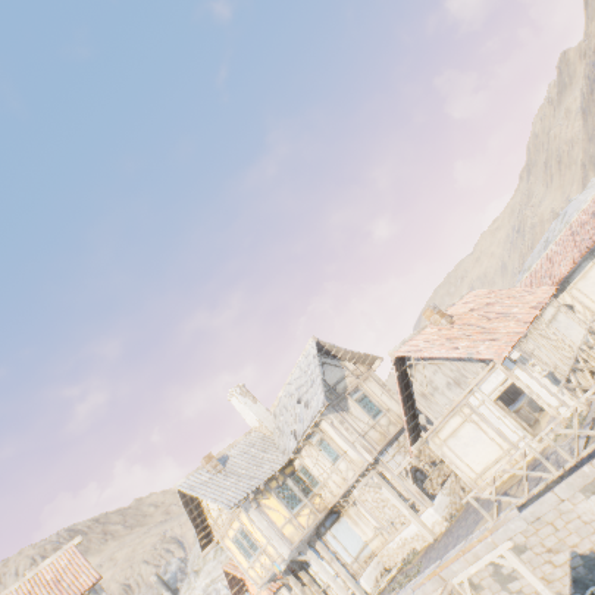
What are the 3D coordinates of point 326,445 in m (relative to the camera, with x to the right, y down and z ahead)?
(1.58, 6.77, 22.09)

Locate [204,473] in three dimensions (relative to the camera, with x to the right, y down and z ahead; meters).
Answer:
(-4.24, 8.54, 24.43)

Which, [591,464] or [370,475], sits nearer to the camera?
[591,464]

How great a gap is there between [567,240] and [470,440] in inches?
481

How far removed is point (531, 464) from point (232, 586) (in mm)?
19556

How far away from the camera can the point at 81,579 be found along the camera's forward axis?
84.6ft

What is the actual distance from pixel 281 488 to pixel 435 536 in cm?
748

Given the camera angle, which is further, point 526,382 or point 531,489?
point 526,382

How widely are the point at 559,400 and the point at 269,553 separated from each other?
47.9 ft

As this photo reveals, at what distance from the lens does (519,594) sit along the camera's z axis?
1361 centimetres

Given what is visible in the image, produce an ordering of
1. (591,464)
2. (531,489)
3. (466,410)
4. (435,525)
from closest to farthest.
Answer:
(591,464), (531,489), (466,410), (435,525)

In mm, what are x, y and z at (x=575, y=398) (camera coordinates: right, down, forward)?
(8704, 3138, 13739)

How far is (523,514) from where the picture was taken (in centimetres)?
1254

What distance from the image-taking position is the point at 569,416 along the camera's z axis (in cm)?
1445

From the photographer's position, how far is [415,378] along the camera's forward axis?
17.9m

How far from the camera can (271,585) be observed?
991 inches

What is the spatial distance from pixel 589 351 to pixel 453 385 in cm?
523

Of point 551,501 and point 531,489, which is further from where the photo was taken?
point 531,489

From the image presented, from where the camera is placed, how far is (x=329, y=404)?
71.9 feet

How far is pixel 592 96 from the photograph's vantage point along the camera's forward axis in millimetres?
67746

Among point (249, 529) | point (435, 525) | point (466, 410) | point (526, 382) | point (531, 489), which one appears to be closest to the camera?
point (531, 489)

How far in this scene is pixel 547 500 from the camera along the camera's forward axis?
1192cm

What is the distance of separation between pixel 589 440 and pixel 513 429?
406cm
